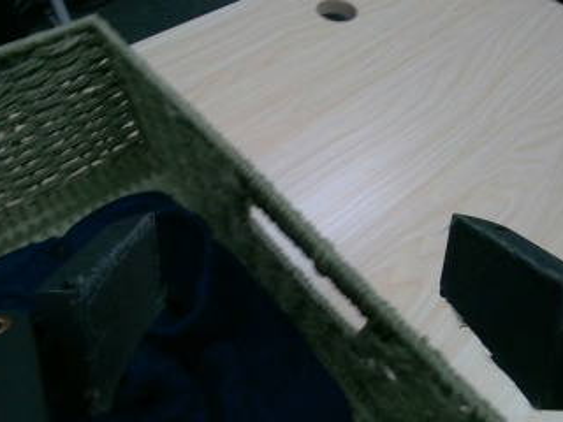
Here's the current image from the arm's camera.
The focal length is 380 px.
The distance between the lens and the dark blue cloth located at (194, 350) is 21.0 centimeters.
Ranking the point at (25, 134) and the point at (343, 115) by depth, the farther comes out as the point at (343, 115).
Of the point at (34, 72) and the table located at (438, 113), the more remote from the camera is the table located at (438, 113).
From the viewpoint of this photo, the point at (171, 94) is 19.5 centimeters away.
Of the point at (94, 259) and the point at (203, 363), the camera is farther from the point at (203, 363).
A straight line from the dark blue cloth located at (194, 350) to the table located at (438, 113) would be 31.4 centimeters long.
